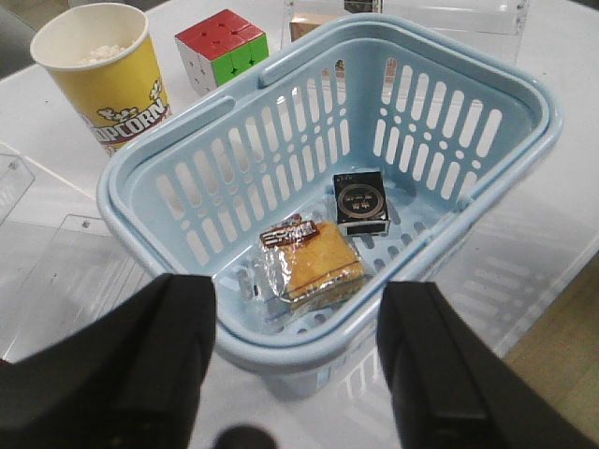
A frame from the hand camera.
Pick the farther one: the surface at 302,282 or the surface at 540,57. Answer: surface at 540,57
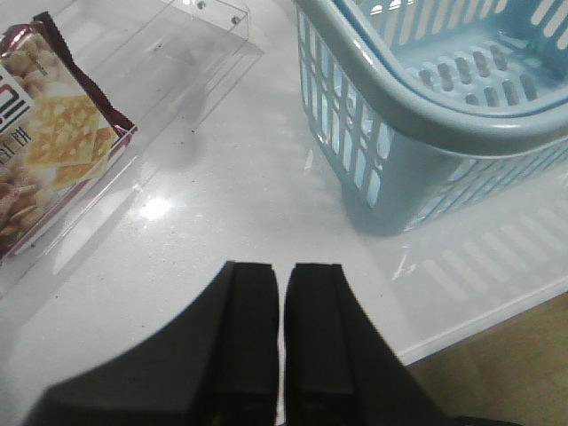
Pick the farther one: the surface at 434,148 or the surface at 4,388. Answer: surface at 4,388
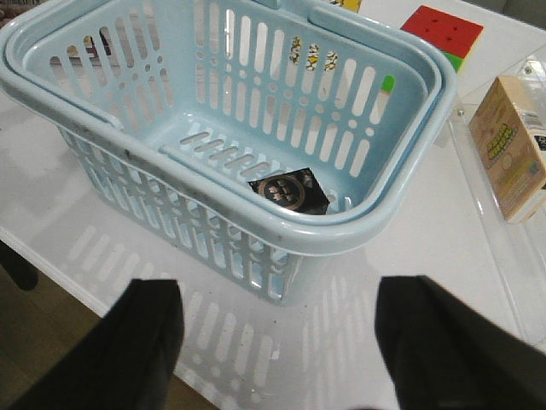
Pick the farther one: the surface at 287,363 or the surface at 32,305. Answer: surface at 32,305
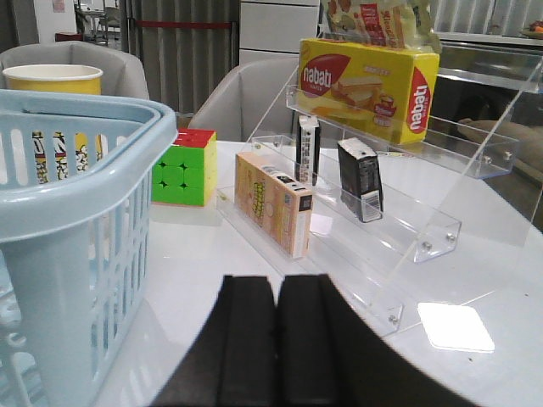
Pick the farther one: the surface at 468,165 or the surface at 503,269. Answer: surface at 503,269
